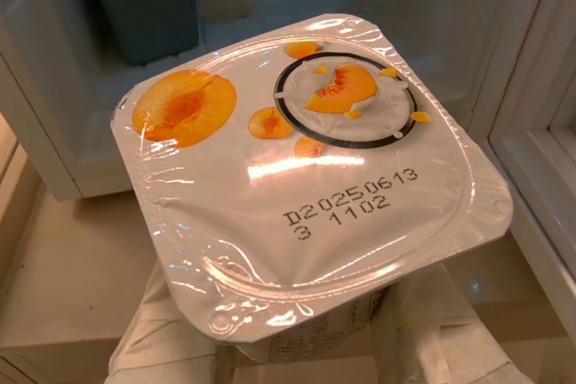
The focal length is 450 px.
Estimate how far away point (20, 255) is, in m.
0.357
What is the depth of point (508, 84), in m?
0.290
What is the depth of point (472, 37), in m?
0.322
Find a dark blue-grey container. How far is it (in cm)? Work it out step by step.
Location: (148, 5)
Edges: (109, 22), (197, 22)
Size in the image = 197 − 109 = 88 px
Real size ≈ 7.8 cm
Distance from the camera = focal length × real size ÷ size in the image = 450 × 7.8 ÷ 88 = 39.9 cm
